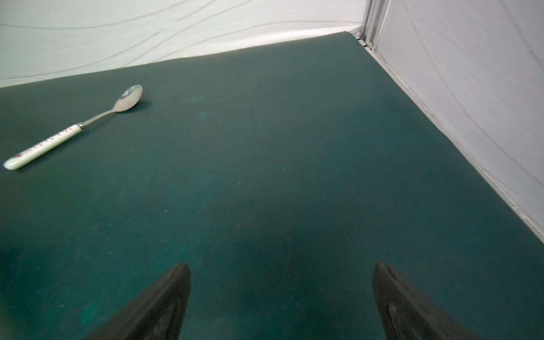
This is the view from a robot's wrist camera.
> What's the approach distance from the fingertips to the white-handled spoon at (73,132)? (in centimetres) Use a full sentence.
For the fingertips to be even with the white-handled spoon at (73,132), the arm must advance 20.1 centimetres.
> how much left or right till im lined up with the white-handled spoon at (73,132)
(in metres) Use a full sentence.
To line the gripper up with the white-handled spoon at (73,132), it needs to move 0.296 metres left.
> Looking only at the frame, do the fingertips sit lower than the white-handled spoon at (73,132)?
Yes.
